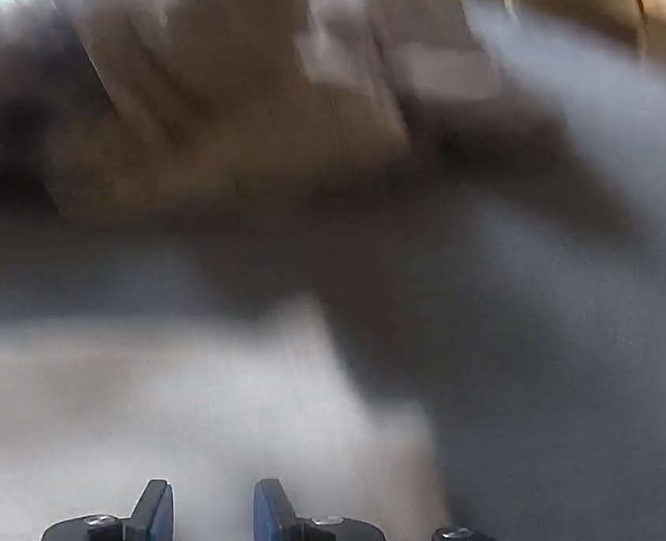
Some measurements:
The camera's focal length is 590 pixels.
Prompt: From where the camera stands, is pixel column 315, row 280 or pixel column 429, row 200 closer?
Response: pixel column 315, row 280

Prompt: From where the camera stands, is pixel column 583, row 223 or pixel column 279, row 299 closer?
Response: pixel column 279, row 299

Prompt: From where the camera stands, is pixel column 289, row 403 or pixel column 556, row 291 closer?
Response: pixel column 289, row 403

